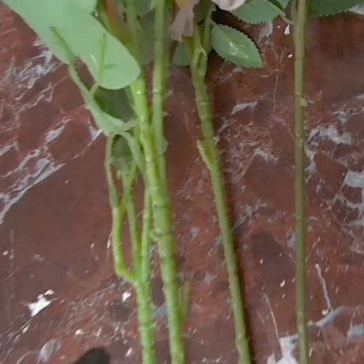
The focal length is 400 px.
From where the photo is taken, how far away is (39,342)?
0.256 metres

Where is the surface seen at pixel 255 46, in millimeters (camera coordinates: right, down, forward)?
(41, -72, 225)

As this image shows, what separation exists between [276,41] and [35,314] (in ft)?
0.629

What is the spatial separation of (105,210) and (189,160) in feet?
0.179

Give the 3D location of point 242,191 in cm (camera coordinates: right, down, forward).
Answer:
(3.3, 0.5, 21.6)

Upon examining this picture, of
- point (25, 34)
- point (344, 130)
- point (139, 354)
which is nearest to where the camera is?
point (344, 130)

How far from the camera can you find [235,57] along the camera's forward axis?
0.228 metres

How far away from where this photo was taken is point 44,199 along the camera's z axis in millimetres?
274

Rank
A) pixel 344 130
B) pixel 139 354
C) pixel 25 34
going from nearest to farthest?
pixel 344 130, pixel 139 354, pixel 25 34

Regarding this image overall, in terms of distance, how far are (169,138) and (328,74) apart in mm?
97

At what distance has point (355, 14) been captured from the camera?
20.2 centimetres

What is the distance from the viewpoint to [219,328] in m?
0.209

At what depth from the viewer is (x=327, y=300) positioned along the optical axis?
185 mm

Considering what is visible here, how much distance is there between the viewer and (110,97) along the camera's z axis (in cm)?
19.4

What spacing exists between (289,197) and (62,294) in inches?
5.27

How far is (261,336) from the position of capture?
0.650 feet

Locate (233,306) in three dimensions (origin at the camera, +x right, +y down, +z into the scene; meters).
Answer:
(0.027, 0.056, 0.204)

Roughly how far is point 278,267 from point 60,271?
0.124m

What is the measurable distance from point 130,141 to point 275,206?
75 mm

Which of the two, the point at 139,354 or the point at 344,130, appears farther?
the point at 139,354

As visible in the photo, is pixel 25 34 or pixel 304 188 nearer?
pixel 304 188

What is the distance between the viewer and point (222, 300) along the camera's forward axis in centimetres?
21.0
